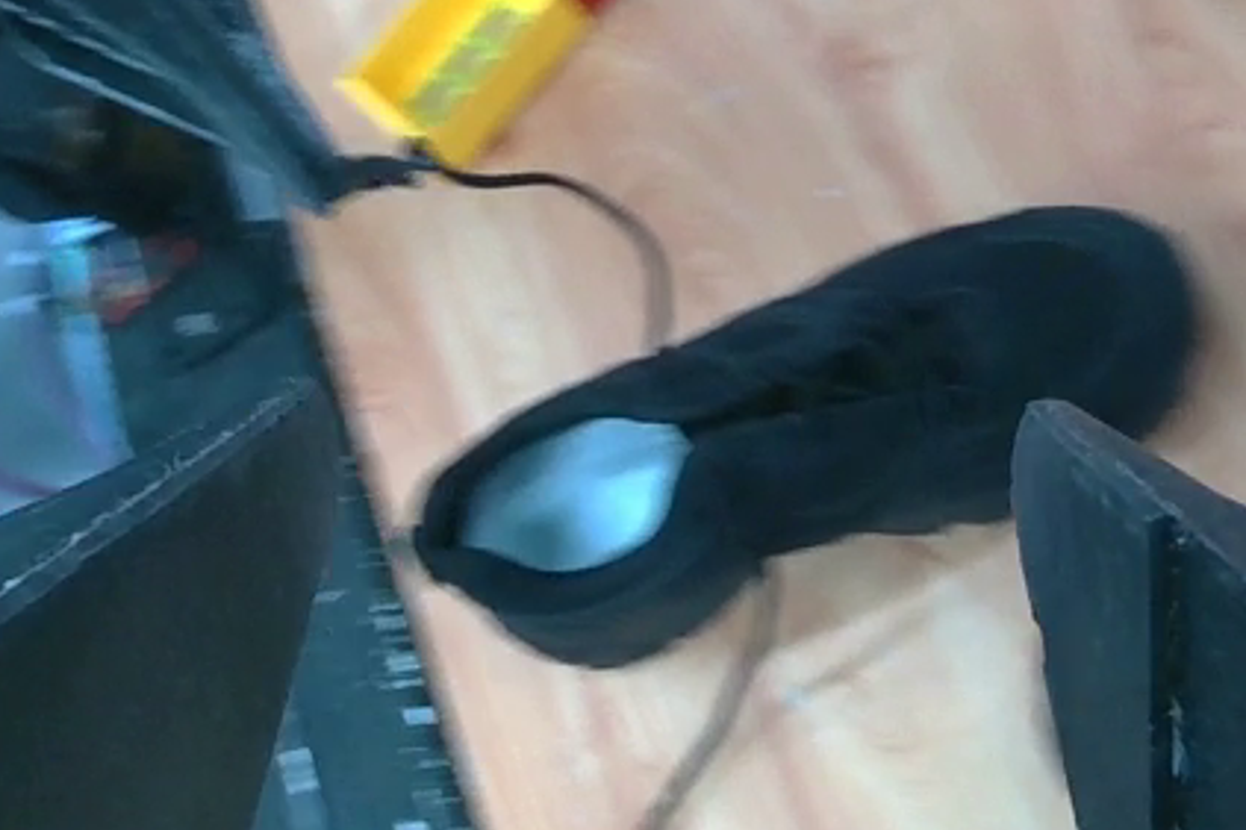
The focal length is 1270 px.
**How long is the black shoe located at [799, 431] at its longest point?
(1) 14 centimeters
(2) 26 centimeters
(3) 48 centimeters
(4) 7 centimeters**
(2)

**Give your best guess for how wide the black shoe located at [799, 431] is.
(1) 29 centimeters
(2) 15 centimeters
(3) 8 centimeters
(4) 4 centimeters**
(3)

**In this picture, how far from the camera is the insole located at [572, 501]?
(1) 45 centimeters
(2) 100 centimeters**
(1)

